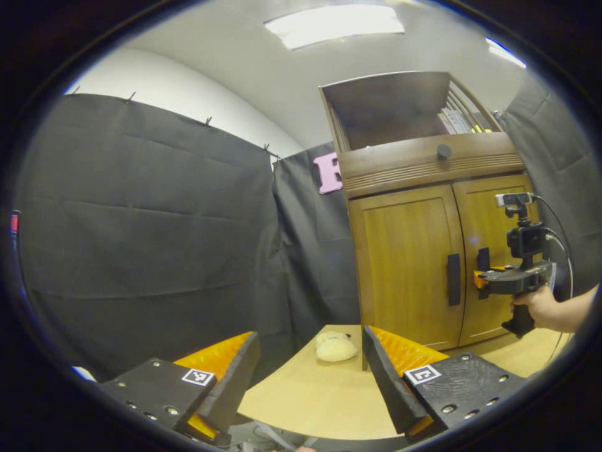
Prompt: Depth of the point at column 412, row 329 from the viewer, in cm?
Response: approximately 39.1 centimeters

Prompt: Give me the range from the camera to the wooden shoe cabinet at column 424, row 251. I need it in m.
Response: approximately 0.407 meters

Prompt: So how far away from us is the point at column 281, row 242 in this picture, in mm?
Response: approximately 1394 millimeters

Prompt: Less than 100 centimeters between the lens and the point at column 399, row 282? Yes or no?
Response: yes

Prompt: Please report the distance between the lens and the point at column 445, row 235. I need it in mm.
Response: approximately 380 millimeters

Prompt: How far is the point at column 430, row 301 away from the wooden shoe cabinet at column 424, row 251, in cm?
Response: approximately 14.4 centimeters

